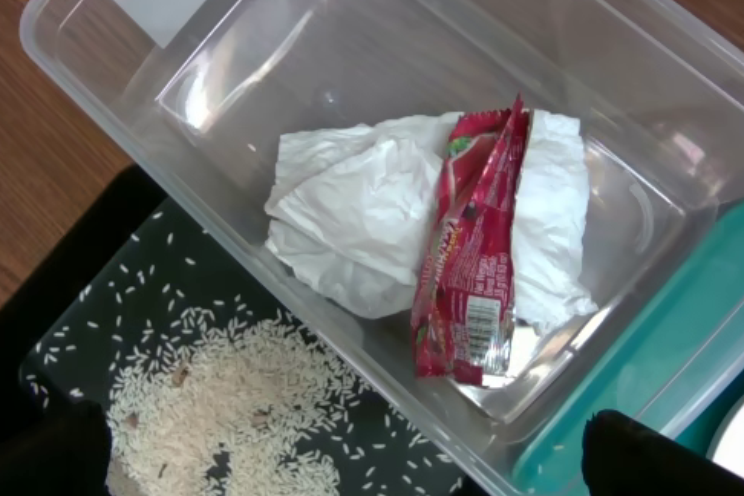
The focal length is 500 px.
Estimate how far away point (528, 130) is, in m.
0.233
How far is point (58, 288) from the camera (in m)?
0.299
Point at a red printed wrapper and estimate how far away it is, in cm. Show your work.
Position in the image: (470, 251)
Edge pixels: (457, 381), (479, 114)
Span in pixels = √((479 − 457)² + (381 − 114)²) = 268 px
Actual span ≈ 13.0 cm
Depth = focal length × actual span ÷ span in pixels = 500 × 13.0 ÷ 268 = 24.3 cm
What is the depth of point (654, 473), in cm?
7.4
